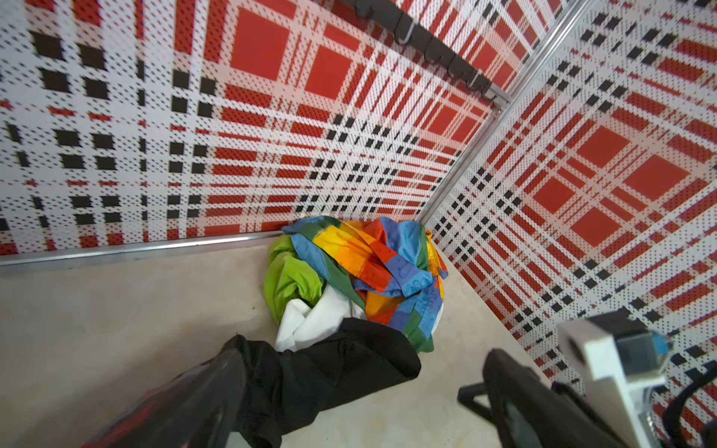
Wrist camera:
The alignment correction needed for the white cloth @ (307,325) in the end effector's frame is 0.084 m left and 0.227 m down.
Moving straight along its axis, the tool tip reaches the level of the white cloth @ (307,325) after 0.225 m.
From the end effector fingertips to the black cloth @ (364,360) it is 0.305 m.
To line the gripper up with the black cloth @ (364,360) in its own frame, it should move 0.005 m right and 0.245 m down.
